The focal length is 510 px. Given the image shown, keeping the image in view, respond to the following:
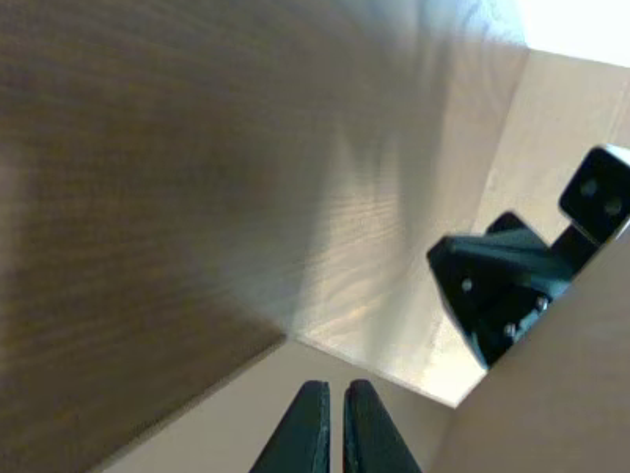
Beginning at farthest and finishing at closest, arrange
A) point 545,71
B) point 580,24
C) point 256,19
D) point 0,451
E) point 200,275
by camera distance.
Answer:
point 545,71
point 580,24
point 200,275
point 256,19
point 0,451

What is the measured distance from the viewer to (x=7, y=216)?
11.7cm

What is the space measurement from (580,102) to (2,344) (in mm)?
951

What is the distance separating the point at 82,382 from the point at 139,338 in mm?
23

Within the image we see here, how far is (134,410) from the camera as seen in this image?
0.185 metres

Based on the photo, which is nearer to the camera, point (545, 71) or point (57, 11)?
point (57, 11)

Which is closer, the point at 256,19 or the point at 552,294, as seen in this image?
the point at 256,19

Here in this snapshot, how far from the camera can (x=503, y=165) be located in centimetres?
92.4

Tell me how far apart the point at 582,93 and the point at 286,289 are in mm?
808

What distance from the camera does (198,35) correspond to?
0.151 m

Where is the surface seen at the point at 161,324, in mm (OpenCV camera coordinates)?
(-54, 31, 182)

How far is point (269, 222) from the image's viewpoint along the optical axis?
0.755ft

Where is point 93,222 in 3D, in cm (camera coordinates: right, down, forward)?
(-6.0, -0.4, 14.0)

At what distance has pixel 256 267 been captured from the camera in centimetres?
23.4

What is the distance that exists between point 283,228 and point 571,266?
14.8cm

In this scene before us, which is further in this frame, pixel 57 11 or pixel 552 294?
pixel 552 294

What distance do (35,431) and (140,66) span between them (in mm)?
105

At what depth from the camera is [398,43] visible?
0.987 ft

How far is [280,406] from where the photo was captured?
0.227 meters

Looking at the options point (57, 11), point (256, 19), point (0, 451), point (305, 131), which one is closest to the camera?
point (57, 11)

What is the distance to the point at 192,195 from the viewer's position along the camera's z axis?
175mm

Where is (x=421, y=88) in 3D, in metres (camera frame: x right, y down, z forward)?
(0.080, -0.110, 0.375)

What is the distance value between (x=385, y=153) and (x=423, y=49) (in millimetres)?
77
